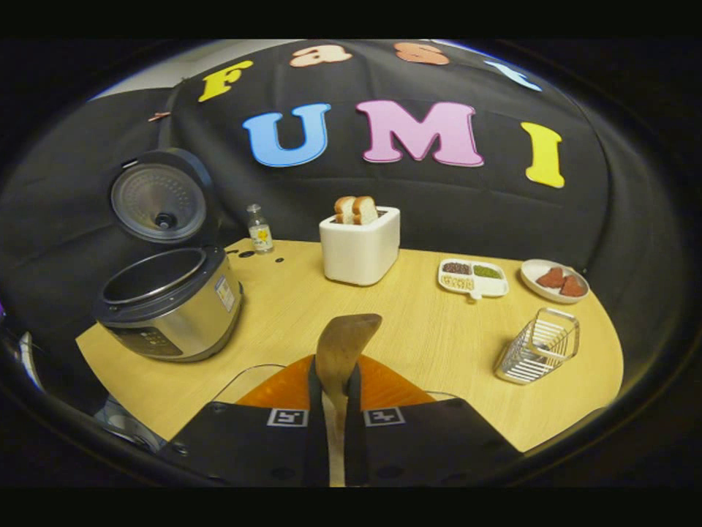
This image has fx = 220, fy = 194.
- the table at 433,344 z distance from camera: 11.2 in
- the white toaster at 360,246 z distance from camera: 15.8 in
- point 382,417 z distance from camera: 2.5 in
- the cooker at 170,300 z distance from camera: 7.9 in
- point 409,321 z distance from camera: 13.1 in
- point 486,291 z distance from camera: 15.2 in
